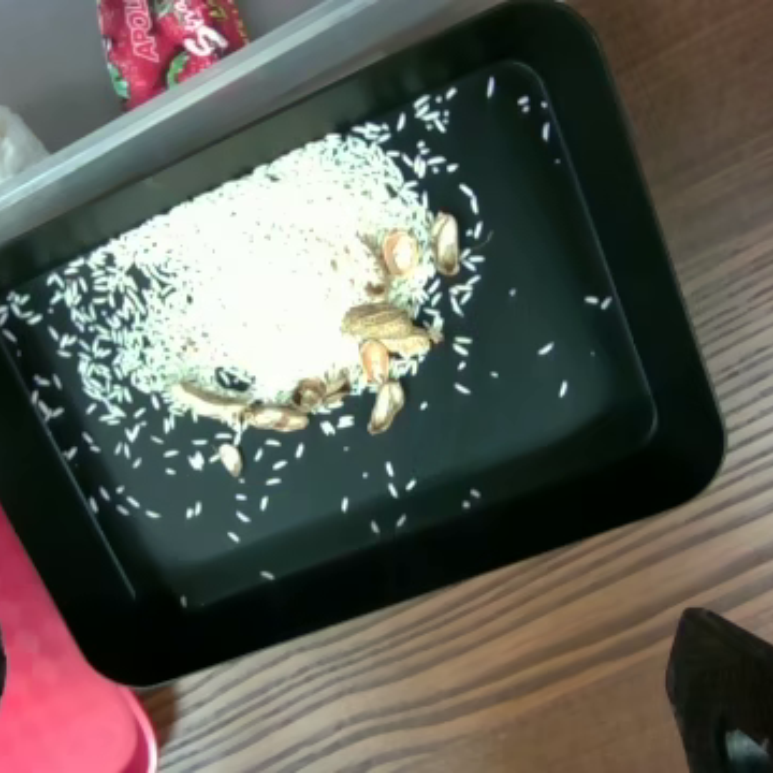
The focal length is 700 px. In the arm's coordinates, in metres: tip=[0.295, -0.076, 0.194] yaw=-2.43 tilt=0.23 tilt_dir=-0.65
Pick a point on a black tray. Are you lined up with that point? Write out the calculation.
Black tray: pixel (578, 462)
Where the gripper would land: (360, 371)
Error right in the image ≈ 0.094 m
Error up in the image ≈ -0.038 m
Image right, in the arm's axes = (cos(yaw), sin(yaw)) = (cos(-2.43), sin(-2.43)) = (-0.757, -0.653)
Image up, in the arm's axes = (-sin(yaw), cos(yaw)) = (0.653, -0.757)
Move = error right × image right + error up × image up = 0.094 × (-0.757, -0.653) + (-0.038) × (0.653, -0.757) = (-0.096, -0.033) m
Goal = tip + move = (0.295, -0.076) + (-0.096, -0.033) = (0.199, -0.109) m
Length of the move = √((-0.096)² + (-0.033)²) = 0.102 m
Lined up (within 0.02 m)? 0.102 ≥ 0.02, so no
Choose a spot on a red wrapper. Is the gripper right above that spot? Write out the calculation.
Red wrapper: pixel (166, 35)
Where the gripper would land: (360, 371)
Error right in the image ≈ -0.073 m
Error up in the image ≈ 0.128 m
Image right, in the arm's axes = (cos(yaw), sin(yaw)) = (cos(-2.43), sin(-2.43)) = (-0.757, -0.653)
Image up, in the arm's axes = (-sin(yaw), cos(yaw)) = (0.653, -0.757)
Move = error right × image right + error up × image up = -0.073 × (-0.757, -0.653) + 0.128 × (0.653, -0.757) = (0.139, -0.049) m
Goal = tip + move = (0.295, -0.076) + (0.139, -0.049) = (0.434, -0.125) m
Length of the move = √(0.139² + (-0.049)²) = 0.147 m
Lined up (within 0.02 m)? 0.147 ≥ 0.02, so no
